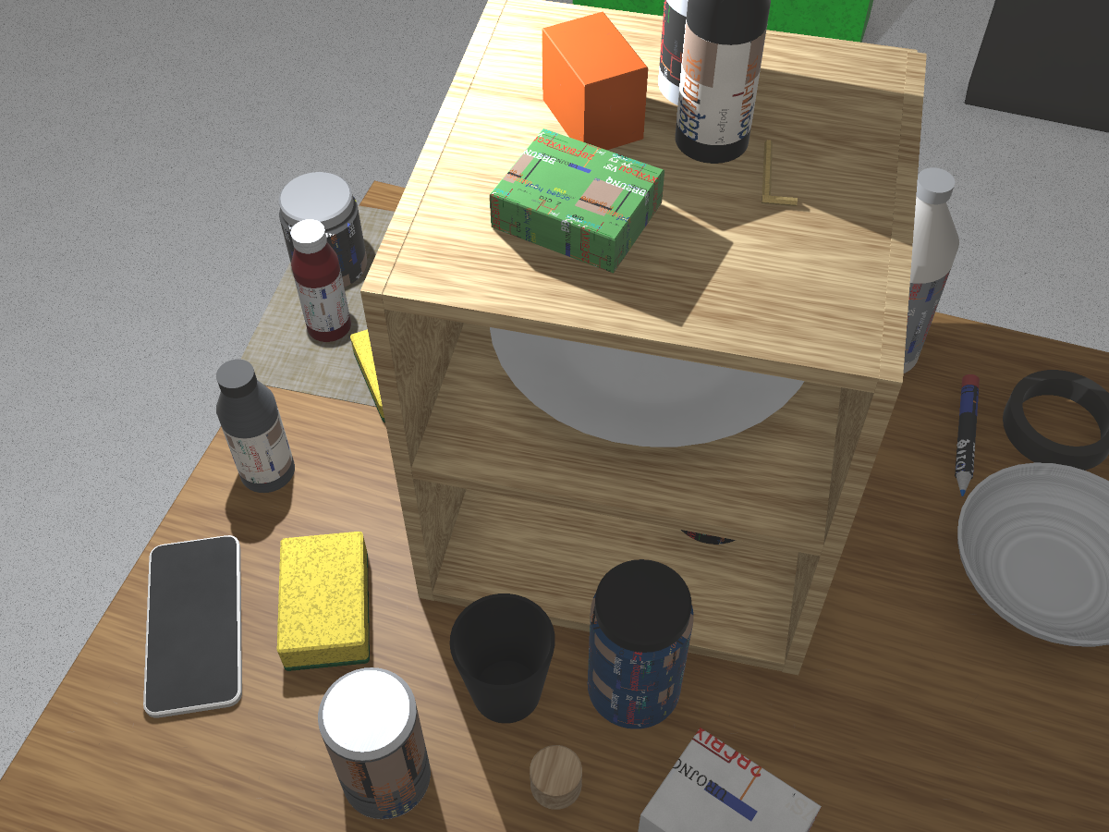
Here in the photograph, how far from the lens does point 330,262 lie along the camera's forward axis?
1106mm

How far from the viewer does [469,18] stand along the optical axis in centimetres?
256.1

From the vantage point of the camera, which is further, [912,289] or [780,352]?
[912,289]

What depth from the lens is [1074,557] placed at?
102.4 centimetres

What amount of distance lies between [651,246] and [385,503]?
42.7 centimetres

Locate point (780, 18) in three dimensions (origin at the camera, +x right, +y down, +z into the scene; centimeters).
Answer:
(44.7, -78.4, 241.7)

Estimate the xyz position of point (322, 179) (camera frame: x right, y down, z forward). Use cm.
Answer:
(-22.2, -22.6, 117.0)

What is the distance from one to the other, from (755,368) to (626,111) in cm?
19.5

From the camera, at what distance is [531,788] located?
900 millimetres

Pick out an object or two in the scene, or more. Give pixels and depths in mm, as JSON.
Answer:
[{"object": "can", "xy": [375, 741], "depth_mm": 806}, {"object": "cup", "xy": [503, 654], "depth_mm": 963}]

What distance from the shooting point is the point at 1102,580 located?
1.011 m

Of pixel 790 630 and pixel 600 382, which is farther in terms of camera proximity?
pixel 790 630

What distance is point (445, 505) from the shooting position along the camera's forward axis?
0.987 meters

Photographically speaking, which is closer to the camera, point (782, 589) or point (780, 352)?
point (780, 352)

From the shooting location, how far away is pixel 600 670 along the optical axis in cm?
88.4

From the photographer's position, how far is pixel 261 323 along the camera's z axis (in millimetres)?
1190

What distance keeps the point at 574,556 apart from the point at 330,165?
1465mm

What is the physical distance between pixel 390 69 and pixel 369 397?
4.911ft
